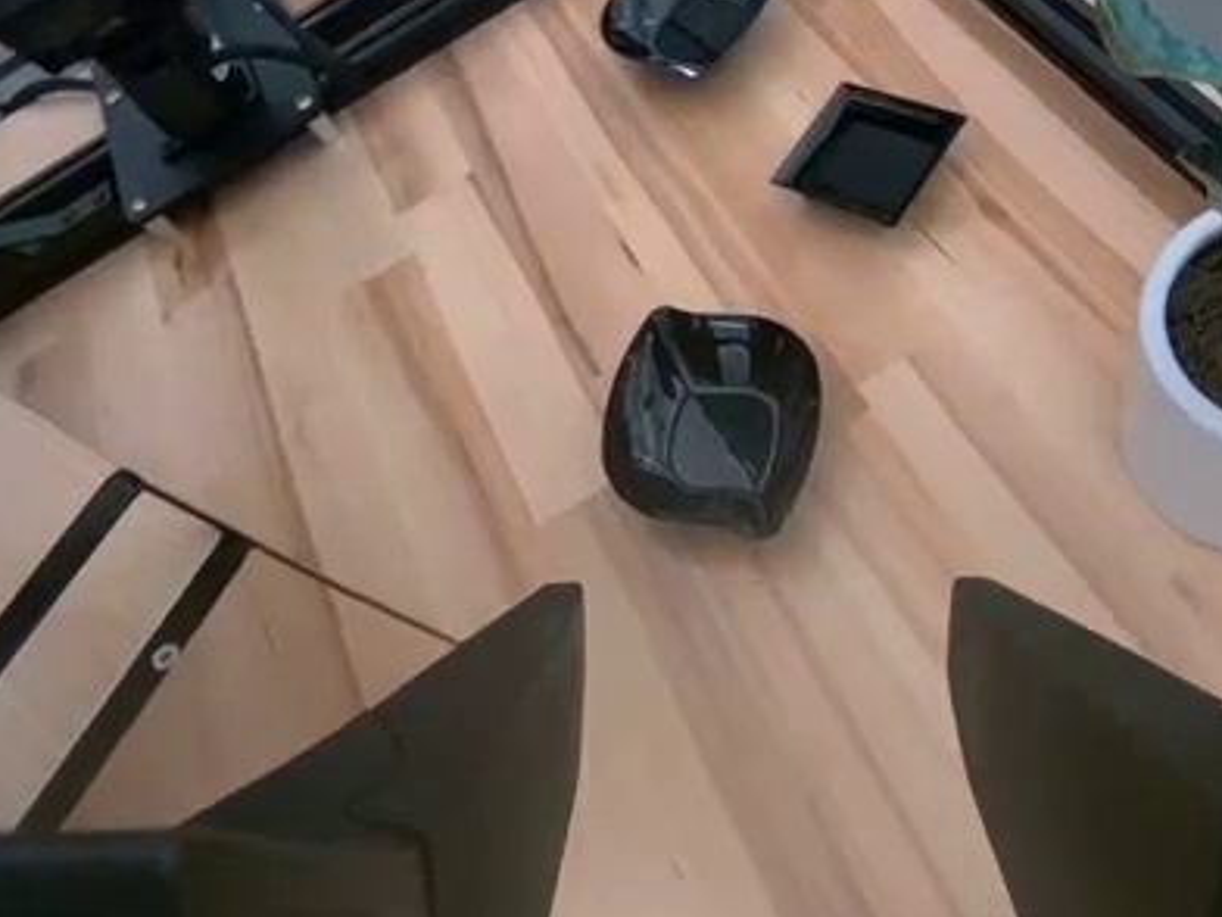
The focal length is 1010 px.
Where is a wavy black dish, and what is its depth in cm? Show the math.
Position in the image: (712, 410)
Edges: (608, 399), (816, 438)
Size in pixels = sqrt((816 - 608)^2 + (438 - 399)^2) = 212 px
True size ≈ 8.2 cm
Depth = focal length * true size / size in pixels = 1010 * 8.2 / 212 = 39.1 cm
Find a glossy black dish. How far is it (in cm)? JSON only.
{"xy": [858, 166], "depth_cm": 43.9}
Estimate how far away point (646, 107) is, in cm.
50.3
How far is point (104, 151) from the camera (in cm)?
58.9
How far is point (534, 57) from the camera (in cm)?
54.4
